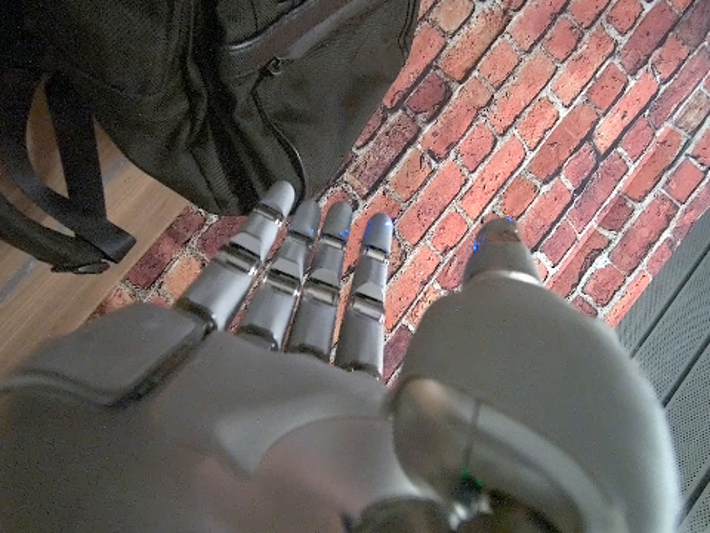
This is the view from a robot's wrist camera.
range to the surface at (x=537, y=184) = 736 millimeters.
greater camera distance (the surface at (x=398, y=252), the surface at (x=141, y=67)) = The surface at (x=398, y=252).
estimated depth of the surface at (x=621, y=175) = 771 millimeters.
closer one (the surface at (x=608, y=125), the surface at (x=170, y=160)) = The surface at (x=170, y=160).
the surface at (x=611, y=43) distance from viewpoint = 758 millimeters.
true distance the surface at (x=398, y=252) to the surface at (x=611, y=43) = 627 millimeters.
